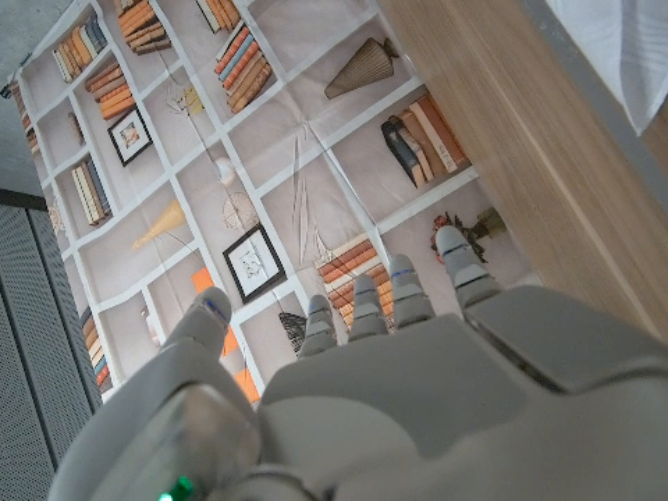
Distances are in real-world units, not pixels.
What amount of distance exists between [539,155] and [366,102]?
289 millimetres

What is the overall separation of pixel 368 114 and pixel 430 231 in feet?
0.701

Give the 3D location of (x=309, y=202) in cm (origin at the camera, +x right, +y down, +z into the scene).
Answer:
(-4.7, -7.8, 55.5)

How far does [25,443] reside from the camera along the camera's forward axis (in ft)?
3.007

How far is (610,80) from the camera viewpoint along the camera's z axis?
9.88 inches

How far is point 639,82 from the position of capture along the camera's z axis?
23.3cm

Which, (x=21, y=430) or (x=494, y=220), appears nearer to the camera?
(x=494, y=220)

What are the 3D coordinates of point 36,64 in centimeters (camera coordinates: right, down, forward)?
(-80.3, -46.3, 74.7)

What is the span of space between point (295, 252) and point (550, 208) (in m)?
0.354

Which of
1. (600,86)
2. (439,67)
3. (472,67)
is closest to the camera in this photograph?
(600,86)

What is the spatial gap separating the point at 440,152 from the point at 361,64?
200 mm

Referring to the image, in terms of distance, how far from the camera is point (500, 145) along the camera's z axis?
431mm

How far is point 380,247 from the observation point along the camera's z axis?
530 millimetres

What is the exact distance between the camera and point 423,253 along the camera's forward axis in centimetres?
52.2

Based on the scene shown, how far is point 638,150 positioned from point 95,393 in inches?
66.59

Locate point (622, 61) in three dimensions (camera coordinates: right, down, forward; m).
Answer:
(0.187, -0.114, 0.235)

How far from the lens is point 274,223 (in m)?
0.562

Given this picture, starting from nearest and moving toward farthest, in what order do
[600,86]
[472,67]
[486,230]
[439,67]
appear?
1. [600,86]
2. [472,67]
3. [439,67]
4. [486,230]

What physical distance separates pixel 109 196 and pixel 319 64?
0.528 meters

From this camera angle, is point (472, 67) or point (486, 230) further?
point (486, 230)

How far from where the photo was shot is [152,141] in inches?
25.10

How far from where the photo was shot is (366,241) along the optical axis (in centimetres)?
53.4

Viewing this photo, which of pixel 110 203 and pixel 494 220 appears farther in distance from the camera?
pixel 110 203
